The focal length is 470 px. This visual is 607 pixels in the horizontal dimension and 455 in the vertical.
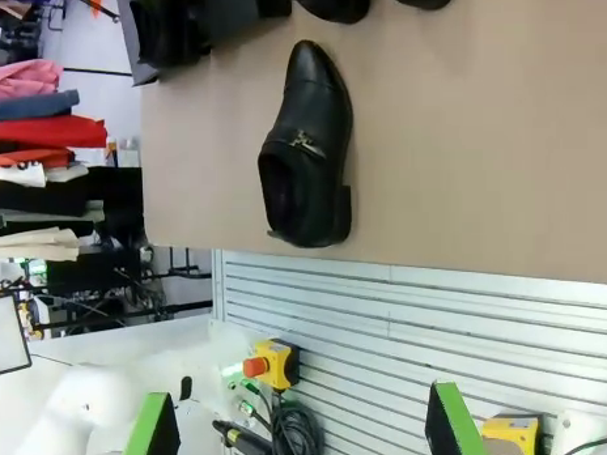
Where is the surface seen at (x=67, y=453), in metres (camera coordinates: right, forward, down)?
(-0.418, 0.703, 0.393)

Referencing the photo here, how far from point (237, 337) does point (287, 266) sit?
216 millimetres

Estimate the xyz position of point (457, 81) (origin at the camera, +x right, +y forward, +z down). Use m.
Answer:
(0.164, 0.478, -0.158)

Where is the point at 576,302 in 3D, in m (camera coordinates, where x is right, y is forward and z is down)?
(0.332, 0.509, 0.086)

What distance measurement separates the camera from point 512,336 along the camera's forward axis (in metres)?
0.575

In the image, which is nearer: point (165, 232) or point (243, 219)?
point (243, 219)

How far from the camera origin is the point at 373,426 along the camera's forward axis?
763 mm

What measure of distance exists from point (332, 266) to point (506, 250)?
406 mm

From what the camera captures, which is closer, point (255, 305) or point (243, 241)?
point (243, 241)

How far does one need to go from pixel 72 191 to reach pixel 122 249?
131.4cm

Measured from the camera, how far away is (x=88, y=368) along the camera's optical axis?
797mm

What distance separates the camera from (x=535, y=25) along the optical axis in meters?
0.404

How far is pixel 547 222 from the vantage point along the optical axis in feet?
1.357

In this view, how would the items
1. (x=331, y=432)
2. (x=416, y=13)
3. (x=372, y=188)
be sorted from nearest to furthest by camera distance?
(x=416, y=13) < (x=372, y=188) < (x=331, y=432)

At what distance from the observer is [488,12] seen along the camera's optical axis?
44.0cm

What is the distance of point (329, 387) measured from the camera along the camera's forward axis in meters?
0.839

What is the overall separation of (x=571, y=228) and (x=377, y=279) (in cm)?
38.4

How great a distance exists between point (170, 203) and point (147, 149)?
0.173 metres

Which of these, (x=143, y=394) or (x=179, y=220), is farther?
(x=179, y=220)

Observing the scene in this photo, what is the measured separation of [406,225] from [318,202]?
0.105m

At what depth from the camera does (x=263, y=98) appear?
28.46 inches

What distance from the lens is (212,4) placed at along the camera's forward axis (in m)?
0.683

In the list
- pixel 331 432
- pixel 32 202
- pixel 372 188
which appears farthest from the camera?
pixel 32 202
